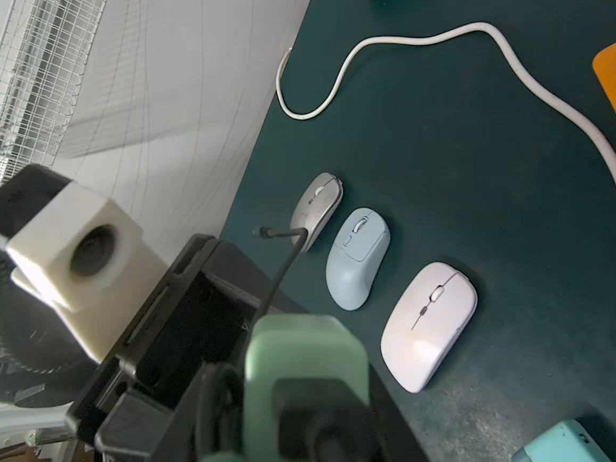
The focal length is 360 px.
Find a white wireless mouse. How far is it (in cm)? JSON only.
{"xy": [433, 310], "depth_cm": 31.6}
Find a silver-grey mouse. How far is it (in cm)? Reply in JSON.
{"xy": [319, 200], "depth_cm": 48.1}
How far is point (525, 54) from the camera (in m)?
0.336
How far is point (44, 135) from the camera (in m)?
0.583
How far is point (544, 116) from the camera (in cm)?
30.9
